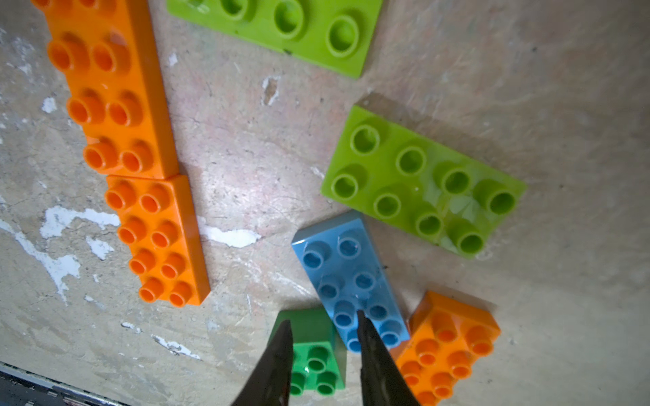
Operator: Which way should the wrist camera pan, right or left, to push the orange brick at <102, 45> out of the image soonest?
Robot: right
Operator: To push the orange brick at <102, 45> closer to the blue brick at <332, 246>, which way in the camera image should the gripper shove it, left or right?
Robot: right
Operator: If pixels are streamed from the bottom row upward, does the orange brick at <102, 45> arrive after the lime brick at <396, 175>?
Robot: yes
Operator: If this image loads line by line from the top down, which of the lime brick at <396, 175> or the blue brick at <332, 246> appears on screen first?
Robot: the lime brick
